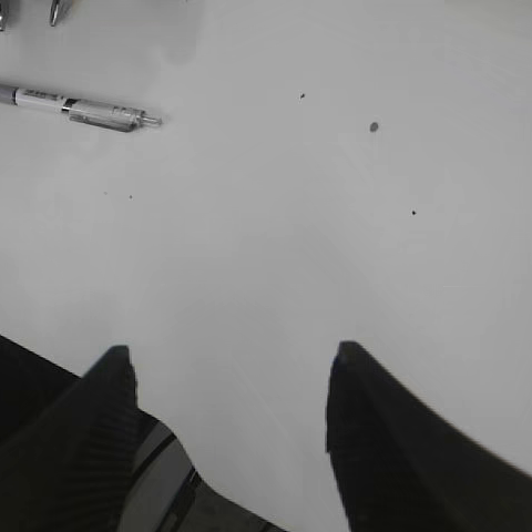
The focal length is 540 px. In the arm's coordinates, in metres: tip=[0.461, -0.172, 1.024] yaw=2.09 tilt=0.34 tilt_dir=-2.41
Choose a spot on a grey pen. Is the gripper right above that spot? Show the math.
Grey pen: pixel (94, 113)
Where the gripper would land: (248, 250)
Error right in the image: about -0.101 m
Error up in the image: about 0.090 m
Image right, in the arm's axes = (cos(yaw), sin(yaw)) = (cos(2.09), sin(2.09)) = (-0.496, 0.868)
Image up, in the arm's axes = (-sin(yaw), cos(yaw)) = (-0.868, -0.496)
Move = error right * image right + error up * image up = -0.101 * (-0.496, 0.868) + 0.090 * (-0.868, -0.496) = (-0.028, -0.132) m
Goal = tip + move = (0.461, -0.172) + (-0.028, -0.132) = (0.433, -0.304) m
Length of the move = sqrt((-0.028)^2 + (-0.132)^2) = 0.135 m
Lined up (within 0.02 m)? 0.135 >= 0.02, so no
